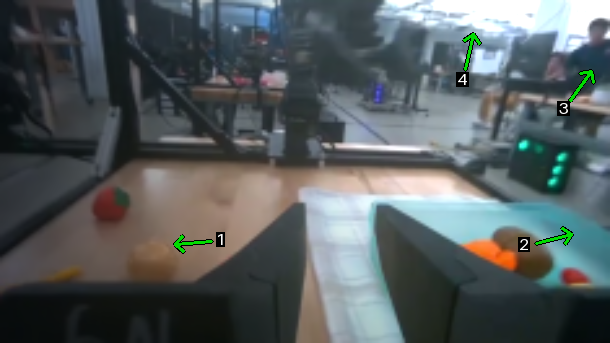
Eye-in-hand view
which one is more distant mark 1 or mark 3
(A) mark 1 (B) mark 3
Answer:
(B) mark 3
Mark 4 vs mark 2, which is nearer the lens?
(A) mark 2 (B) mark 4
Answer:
(A) mark 2
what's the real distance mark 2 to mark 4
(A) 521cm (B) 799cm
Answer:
(A) 521cm
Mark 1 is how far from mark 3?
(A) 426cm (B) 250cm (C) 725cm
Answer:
(A) 426cm
